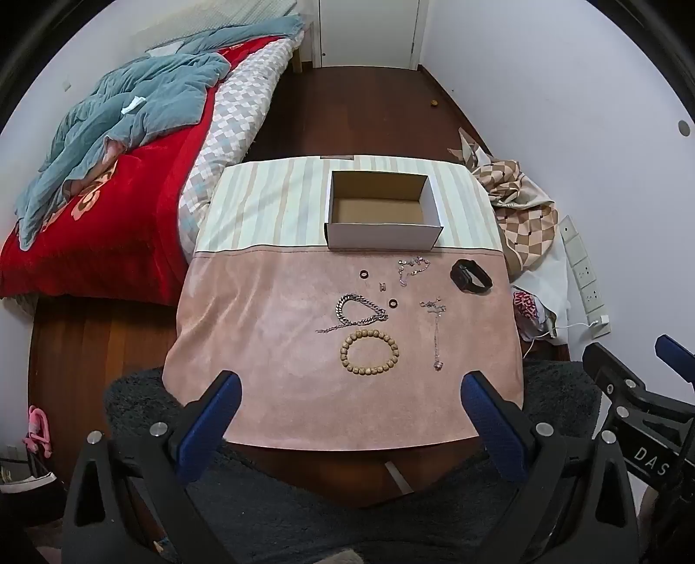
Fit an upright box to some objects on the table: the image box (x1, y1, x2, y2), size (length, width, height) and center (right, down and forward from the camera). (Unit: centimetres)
1. black wristband: [450, 259, 493, 294]; [7.1, 6.2, 3.2]; [21.2, -1.1, 41.5] cm
2. open cardboard box: [324, 170, 443, 251]; [19.1, 13.9, 6.8]; [5.9, -12.5, 44.4] cm

